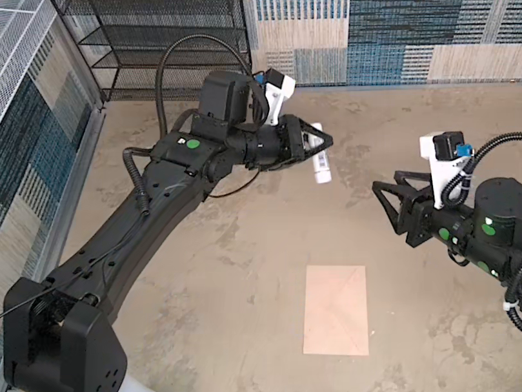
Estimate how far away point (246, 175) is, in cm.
106.7
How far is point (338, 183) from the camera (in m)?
1.061
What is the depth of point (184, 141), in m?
0.589
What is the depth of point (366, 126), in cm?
115.6
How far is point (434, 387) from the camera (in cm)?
80.2
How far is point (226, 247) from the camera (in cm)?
96.6
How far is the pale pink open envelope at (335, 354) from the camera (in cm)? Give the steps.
Physical span: about 11.5 cm
Edges: (302, 353), (368, 356)
Span in the image = sqrt((368 - 302)^2 + (356 - 353)^2) = 66 px
Focal length: about 490 px
Distance = focal length * physical span / span in the image = 490 * 11.5 / 66 = 85.4 cm
